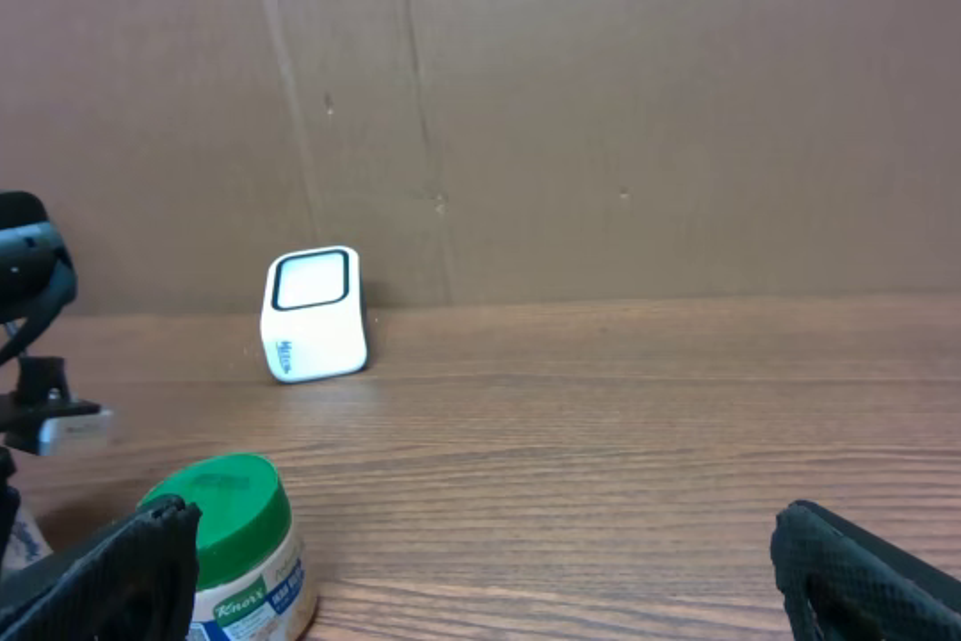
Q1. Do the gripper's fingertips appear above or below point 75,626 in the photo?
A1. The gripper's fingertips appear above point 75,626 in the photo.

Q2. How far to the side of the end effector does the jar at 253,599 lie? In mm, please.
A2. That's 111 mm to the left.

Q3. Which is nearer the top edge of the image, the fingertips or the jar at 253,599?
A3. The fingertips are nearer the top of the image than the jar at 253,599.

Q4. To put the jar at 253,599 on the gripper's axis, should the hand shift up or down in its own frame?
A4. The gripper should go down.

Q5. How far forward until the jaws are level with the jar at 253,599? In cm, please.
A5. 10.8 cm from the fingertips.

